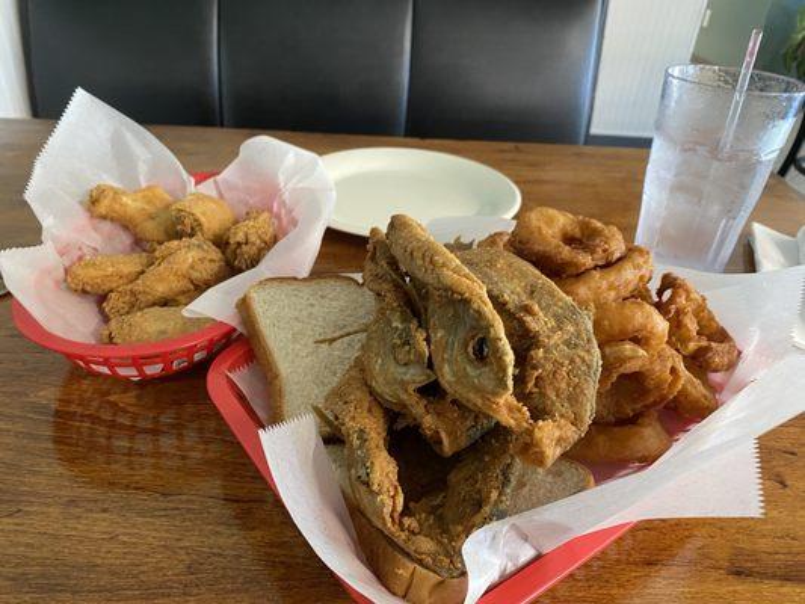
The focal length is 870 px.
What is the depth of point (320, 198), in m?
0.624
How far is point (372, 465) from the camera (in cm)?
42.8
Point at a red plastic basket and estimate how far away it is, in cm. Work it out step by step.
Position in the image: (132, 354)
Edge pixels: (29, 338), (234, 335)
Size in pixels = √((234 - 29)² + (338 - 335)²) = 205 px
Physical size ≈ 12.2 cm
Distance = focal length × physical size / size in pixels = 870 × 12.2 / 205 = 51.8 cm
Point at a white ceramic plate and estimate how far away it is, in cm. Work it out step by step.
Position in the image: (413, 187)
Edge pixels: (336, 186), (518, 189)
Size in pixels = √((518 - 336)² + (189 - 186)²) = 182 px
Physical size ≈ 17.1 cm
Distance = focal length × physical size / size in pixels = 870 × 17.1 / 182 = 81.7 cm
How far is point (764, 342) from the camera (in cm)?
55.0
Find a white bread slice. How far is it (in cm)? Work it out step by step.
Position in the image: (301, 335)
Edge pixels: (281, 420), (323, 275)
Size in pixels = √((323 - 281)² + (420 - 275)²) = 151 px
Physical size ≈ 9.6 cm
Distance = focal length × physical size / size in pixels = 870 × 9.6 / 151 = 55.3 cm
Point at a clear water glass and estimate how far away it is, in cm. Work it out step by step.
Position in the image: (706, 172)
Edge pixels: (669, 263), (755, 71)
Size in pixels = √((755 - 669)² + (263 - 71)²) = 210 px
Physical size ≈ 16.1 cm
Distance = focal length × physical size / size in pixels = 870 × 16.1 / 210 = 66.7 cm
